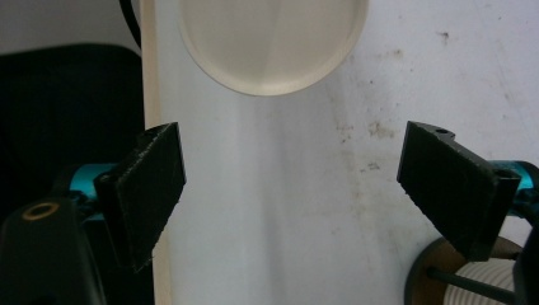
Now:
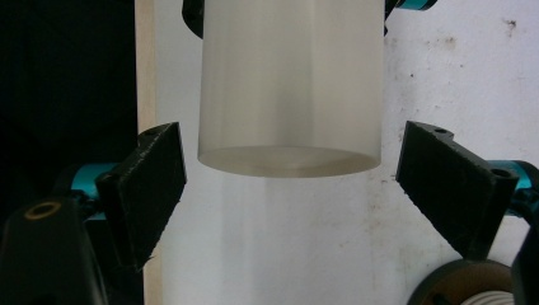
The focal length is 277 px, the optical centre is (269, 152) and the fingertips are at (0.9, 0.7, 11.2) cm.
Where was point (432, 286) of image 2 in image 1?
[424, 260]
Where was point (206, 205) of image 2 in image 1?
[207, 204]
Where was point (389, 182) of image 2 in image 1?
[368, 171]
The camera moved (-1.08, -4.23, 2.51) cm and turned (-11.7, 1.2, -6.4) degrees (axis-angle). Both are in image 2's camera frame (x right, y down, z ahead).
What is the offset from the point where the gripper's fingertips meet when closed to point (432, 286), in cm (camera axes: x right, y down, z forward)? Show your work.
Match in image 1: (424, 260)
Lens distortion: small
Corrected for the turn = (424, 260) rotated by (11.7, -1.2, 6.4) degrees = (398, 213)
Parallax in y = 213 − 286 = -73 px
Pixels from centre = 213 − 152 = 61 px
Depth = (focal length × move down − pixels from centre × move ahead) / parallax = (277 × (-4.23) − 61 × 2.51) / (-73) = (-1171.71 − 153.11) / (-73) = -1324.82 / (-73) = 18.1 cm
Right of the camera ≈ 10.8 cm
Down from the camera ≈ 8.9 cm
From the fingertips = (right, down, depth) − fingertips = (10.8, 8.9, 18.1) − (0.9, 0.7, 11.2) = (9.9, 8.2, 6.9) cm
Would the fingertips close on that exact spot? no
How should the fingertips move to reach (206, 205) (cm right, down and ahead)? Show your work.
Match in image 1: (207, 204)
Lens distortion: small
Corrected for the turn = (207, 204) rotated by (11.7, -1.2, 6.4) degrees = (200, 140)
Parallax in y = 140 − 205 = -65 px
Pixels from centre = 140 − 152 = -12 px
Depth = (focal length × move down − pixels from centre × move ahead) / parallax = (277 × (-4.23) − (-12) × 2.51) / (-65) = (-1171.71 − (-30.12)) / (-65) = -1141.59 / (-65) = 17.6 cm
Right of the camera = (x − centre x) × depth / focal length = (206 − 269) × 17.6 / 277 = -4.0 cm
Down from the camera = (y − centre y) × depth / focal length = (205 − 152) × 17.6 / 277 = 3.4 cm
From the fingertips = (right, down, depth) − fingertips = (-4.0, 3.4, 17.6) − (0.9, 0.7, 11.2) = (-4.9, 2.7, 6.4) cm
Would the fingertips close on that exact spot? no
